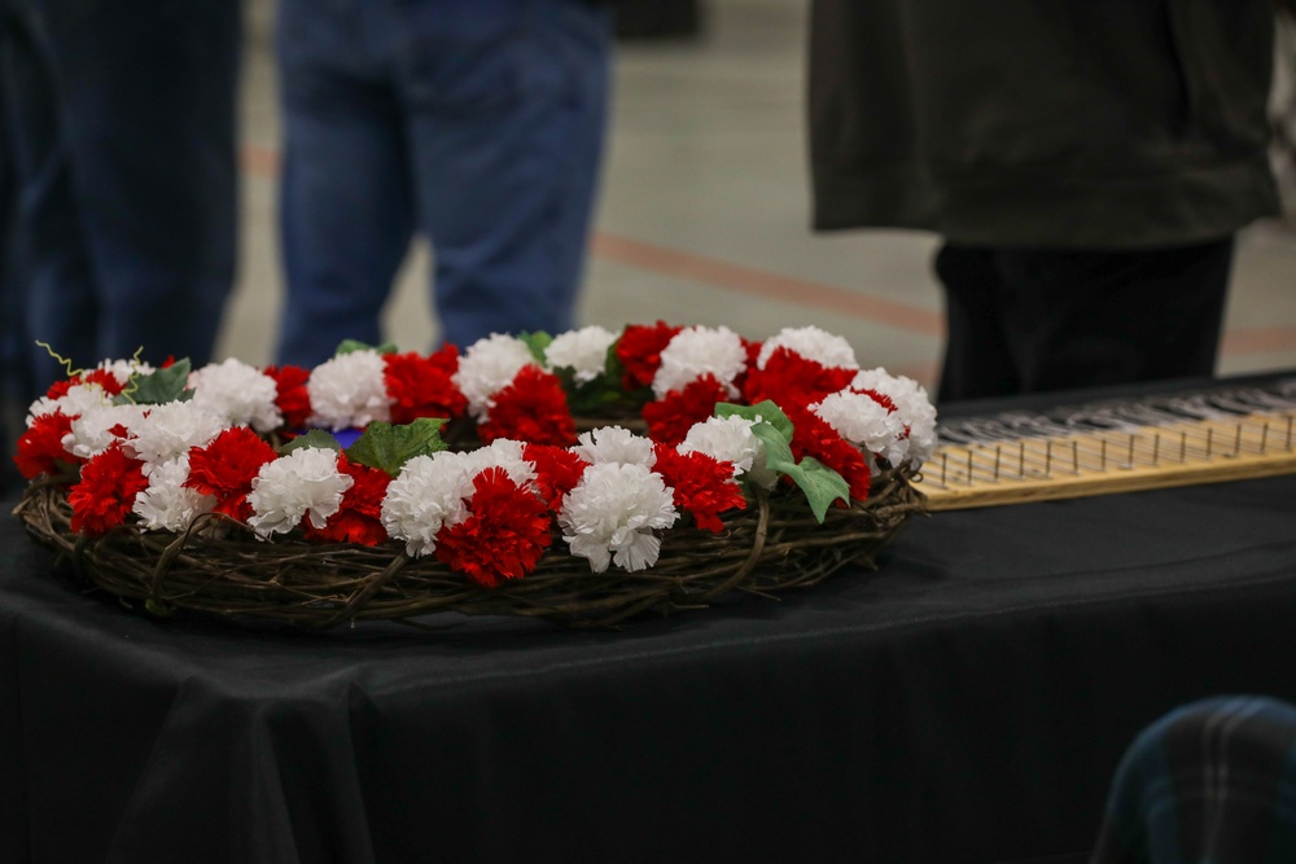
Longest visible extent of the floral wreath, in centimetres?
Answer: 62cm
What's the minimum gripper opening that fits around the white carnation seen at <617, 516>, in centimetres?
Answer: 7cm
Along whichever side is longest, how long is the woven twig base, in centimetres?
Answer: 56cm
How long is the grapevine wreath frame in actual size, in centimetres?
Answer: 58cm
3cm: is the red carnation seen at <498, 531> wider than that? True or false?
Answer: true
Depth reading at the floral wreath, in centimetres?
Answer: 174cm
